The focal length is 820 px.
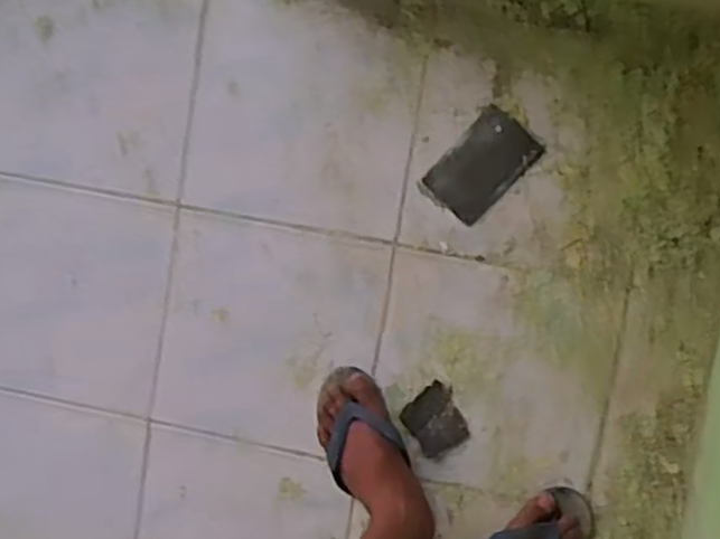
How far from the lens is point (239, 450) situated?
1119 millimetres

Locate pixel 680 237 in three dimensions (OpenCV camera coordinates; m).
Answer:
(0.392, -0.039, 0.986)

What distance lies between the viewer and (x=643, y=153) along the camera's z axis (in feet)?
3.214

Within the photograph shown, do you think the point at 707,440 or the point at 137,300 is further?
the point at 137,300

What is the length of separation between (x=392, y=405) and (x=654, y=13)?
1.898 ft

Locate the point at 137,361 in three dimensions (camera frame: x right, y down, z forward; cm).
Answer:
(-29.8, 12.4, 112.3)

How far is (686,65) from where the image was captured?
952mm

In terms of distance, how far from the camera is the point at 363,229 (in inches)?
41.48

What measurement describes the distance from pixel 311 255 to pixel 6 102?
0.441m

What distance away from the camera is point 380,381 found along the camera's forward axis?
1.066 meters

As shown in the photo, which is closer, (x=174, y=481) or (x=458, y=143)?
(x=458, y=143)

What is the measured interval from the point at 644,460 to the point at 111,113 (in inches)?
31.96

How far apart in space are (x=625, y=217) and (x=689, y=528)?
1.292ft

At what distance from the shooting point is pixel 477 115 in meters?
1.008

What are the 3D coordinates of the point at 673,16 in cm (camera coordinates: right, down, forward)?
(36.7, -29.7, 94.4)

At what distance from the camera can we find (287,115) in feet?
3.442

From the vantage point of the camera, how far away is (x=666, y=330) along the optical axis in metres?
0.999

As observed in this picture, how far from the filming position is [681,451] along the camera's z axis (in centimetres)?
100.7

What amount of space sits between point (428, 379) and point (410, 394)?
0.030 m

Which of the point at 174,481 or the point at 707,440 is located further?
the point at 174,481

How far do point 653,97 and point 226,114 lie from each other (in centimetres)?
53.0
